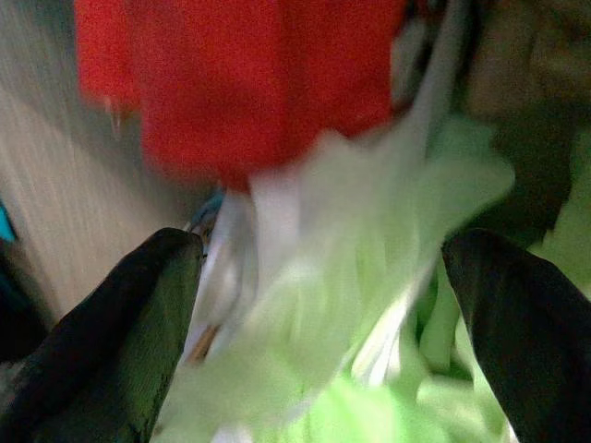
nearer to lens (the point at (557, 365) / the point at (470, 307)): point at (557, 365)
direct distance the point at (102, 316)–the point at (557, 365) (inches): 3
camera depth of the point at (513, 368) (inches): 3
